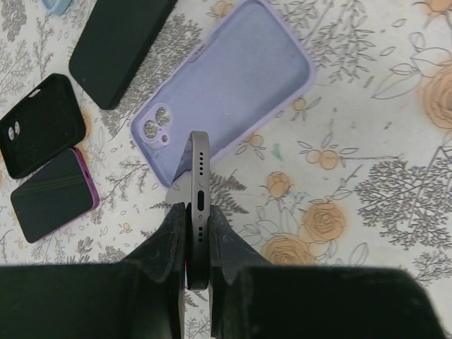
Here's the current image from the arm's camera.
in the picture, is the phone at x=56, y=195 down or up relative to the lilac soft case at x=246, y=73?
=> down
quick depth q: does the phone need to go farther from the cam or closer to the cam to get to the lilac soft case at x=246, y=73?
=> closer
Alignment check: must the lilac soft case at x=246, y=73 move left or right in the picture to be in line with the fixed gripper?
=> left
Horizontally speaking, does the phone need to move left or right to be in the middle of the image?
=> right
